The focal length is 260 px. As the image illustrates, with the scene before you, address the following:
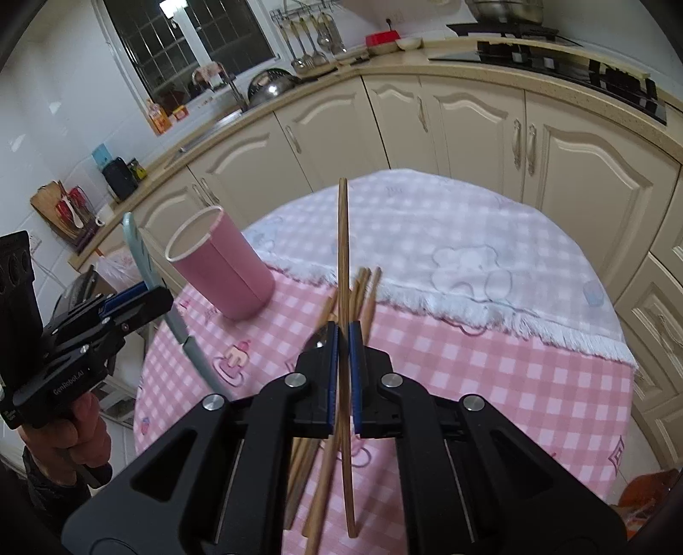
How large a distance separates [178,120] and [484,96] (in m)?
1.608

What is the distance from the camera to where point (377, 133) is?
119.7 cm

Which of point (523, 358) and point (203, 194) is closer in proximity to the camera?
point (523, 358)

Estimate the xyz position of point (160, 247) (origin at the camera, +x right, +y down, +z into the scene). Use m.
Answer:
(-0.885, -0.074, 1.048)

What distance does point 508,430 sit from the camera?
51mm

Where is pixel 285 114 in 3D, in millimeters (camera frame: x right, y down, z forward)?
(-247, -633, 976)

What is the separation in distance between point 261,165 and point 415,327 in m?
1.065

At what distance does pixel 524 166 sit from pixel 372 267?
593mm

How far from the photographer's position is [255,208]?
117.4 cm

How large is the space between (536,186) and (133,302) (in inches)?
31.58

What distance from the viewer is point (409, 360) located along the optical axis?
197 millimetres

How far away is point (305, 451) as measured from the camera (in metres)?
0.166

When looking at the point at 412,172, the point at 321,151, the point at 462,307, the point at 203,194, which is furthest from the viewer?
the point at 321,151

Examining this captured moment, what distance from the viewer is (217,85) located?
1.082 meters

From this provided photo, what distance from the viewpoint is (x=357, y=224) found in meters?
0.325

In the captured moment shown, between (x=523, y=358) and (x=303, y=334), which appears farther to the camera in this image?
(x=303, y=334)

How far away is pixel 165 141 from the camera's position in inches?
48.13
